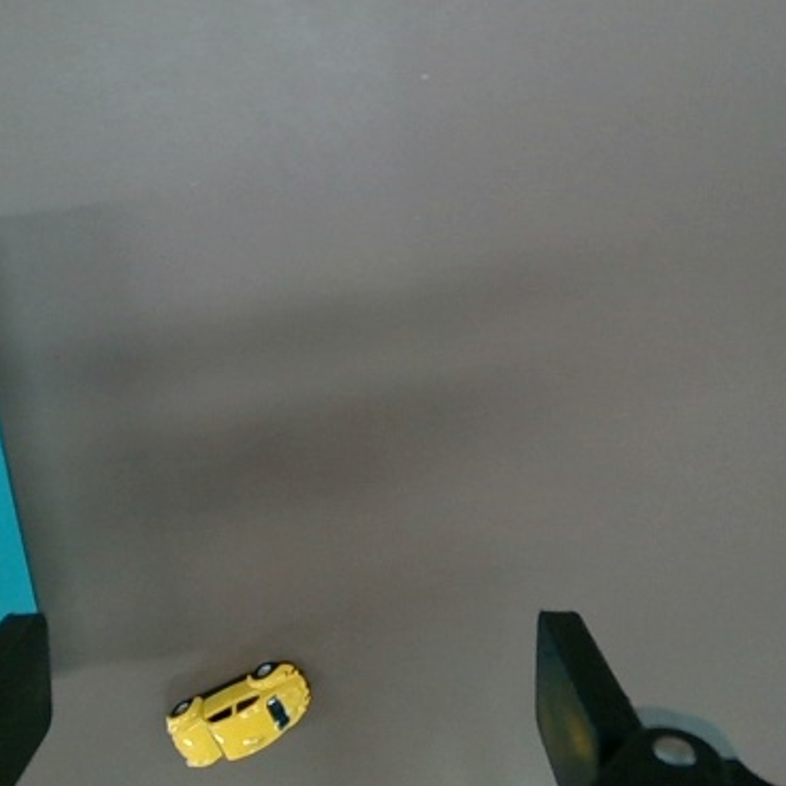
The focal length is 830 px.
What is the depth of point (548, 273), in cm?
56.9
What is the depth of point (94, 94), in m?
0.522
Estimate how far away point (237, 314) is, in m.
0.560
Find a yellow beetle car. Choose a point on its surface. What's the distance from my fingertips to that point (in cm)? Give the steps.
Where the fingertips would meet: pixel (295, 626), depth ≈ 16.4 cm
Yellow beetle car: pixel (239, 718), depth ≈ 58.9 cm
Ahead = object depth − fingertip depth = 58.9 − 16.4 = 42.5 cm
Right of the fingertips ≈ -6.7 cm
Down from the fingertips ≈ 22.8 cm
Total distance = √(ahead² + right² + down²) = √(42.5² + (-6.7)² + 22.8²) = 48.7 cm
